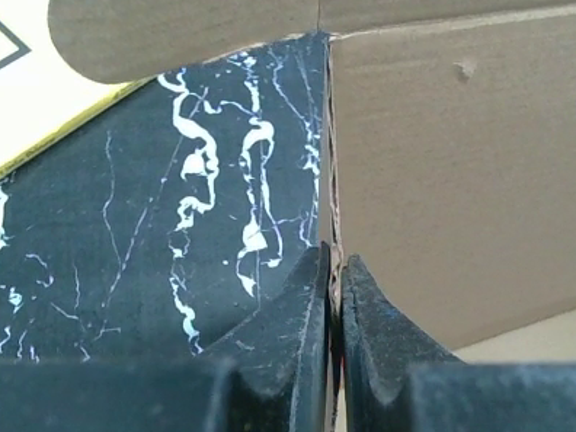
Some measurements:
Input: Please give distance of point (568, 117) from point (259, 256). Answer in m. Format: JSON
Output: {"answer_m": 0.22}
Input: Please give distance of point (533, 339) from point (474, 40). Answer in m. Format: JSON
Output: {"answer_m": 0.25}
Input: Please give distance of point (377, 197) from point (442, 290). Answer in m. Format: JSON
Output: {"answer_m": 0.09}
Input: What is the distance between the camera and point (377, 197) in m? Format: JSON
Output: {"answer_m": 0.16}
